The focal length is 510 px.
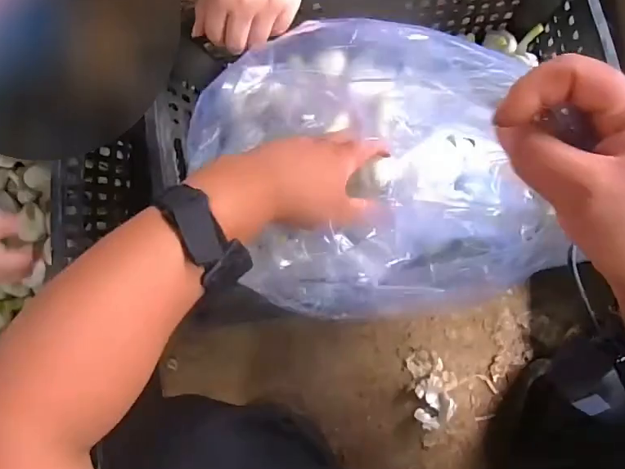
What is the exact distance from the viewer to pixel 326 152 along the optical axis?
1.261 ft

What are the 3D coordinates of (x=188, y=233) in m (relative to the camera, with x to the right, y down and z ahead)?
(-0.069, -0.001, 0.274)

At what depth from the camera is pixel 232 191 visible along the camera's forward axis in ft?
0.990

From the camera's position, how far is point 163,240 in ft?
0.907

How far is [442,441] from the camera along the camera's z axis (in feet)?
2.099

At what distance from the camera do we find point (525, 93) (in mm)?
190

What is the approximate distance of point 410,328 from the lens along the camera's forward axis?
0.642 meters

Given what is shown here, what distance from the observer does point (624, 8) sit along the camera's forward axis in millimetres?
516

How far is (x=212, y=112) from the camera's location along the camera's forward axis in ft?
1.224

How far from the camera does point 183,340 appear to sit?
0.678 m
